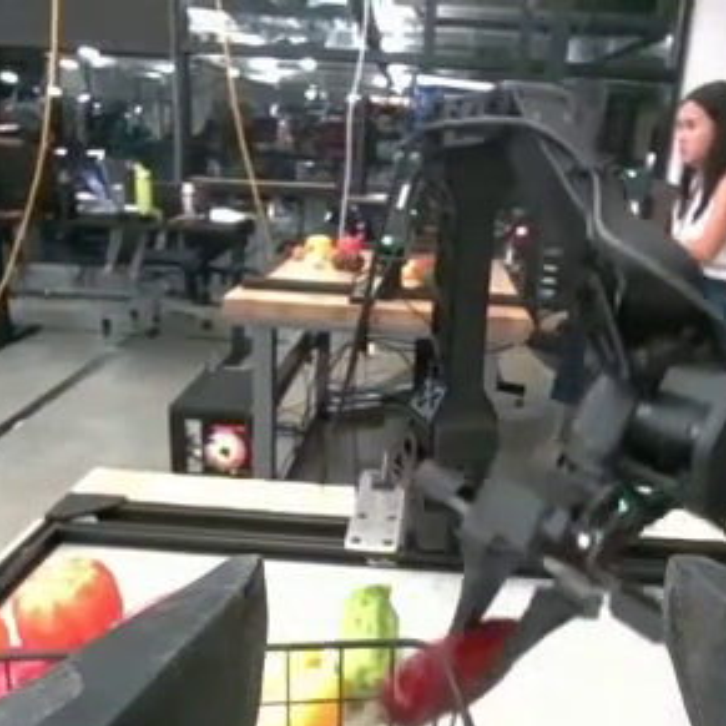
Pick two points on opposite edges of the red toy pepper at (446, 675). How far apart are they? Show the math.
Real size ~ 8.8 cm
Endpoints: (383, 708), (505, 645)
Size in the image = sqrt((505 - 383)**2 + (708 - 645)**2) = 137 px
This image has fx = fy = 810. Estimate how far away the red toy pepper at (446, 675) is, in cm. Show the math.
Distance = focal length * real size / size in the image = 810 * 8.8 / 137 = 52.0 cm
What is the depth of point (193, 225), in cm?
365.3
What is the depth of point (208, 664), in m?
0.081
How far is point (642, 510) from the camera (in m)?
0.452
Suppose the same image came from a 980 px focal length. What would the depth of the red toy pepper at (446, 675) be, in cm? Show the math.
Distance = focal length * real size / size in the image = 980 * 8.8 / 137 = 62.9 cm
